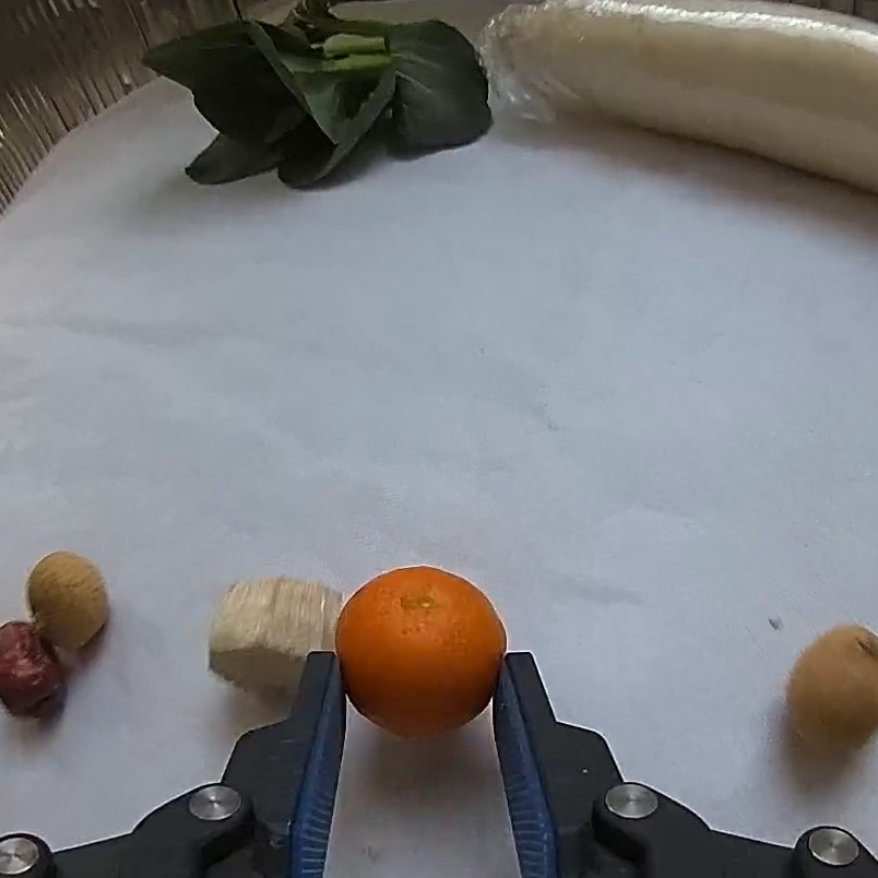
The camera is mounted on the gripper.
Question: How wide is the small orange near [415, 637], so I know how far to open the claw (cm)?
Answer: 2.9

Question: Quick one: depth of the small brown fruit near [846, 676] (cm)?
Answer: 10.3

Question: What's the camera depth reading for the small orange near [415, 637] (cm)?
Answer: 11.2

